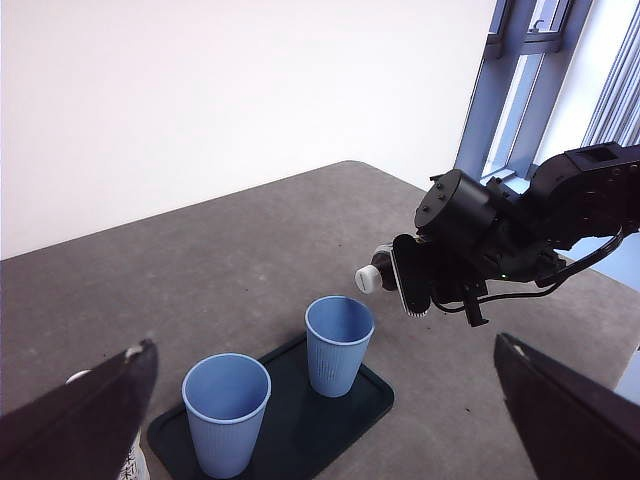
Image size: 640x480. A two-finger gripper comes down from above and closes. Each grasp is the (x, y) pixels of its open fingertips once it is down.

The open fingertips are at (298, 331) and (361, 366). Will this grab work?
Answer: Yes

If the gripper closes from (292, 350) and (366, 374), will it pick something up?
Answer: No

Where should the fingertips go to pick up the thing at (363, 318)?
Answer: [[300, 329], [373, 343]]

